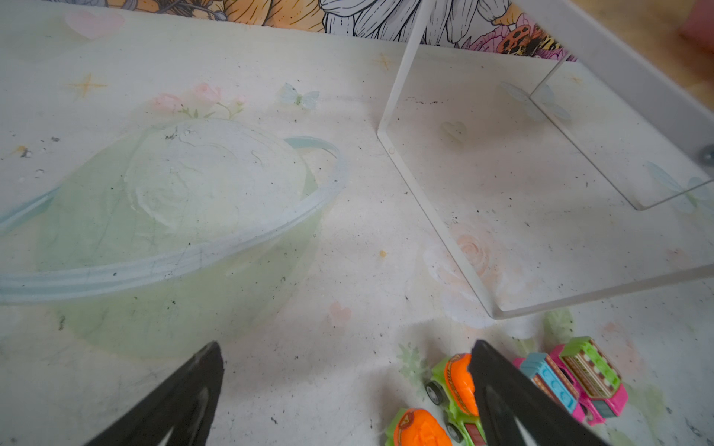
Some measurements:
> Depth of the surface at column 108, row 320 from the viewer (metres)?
Around 0.157 metres.
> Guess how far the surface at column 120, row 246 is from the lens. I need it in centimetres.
Around 17.8 centimetres.
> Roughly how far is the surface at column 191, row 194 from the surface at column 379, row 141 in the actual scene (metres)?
Around 0.188 metres.
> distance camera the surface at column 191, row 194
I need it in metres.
Around 0.206 metres.
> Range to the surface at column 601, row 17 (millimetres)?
Around 109 millimetres.
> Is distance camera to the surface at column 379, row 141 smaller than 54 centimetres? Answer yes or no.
Yes.
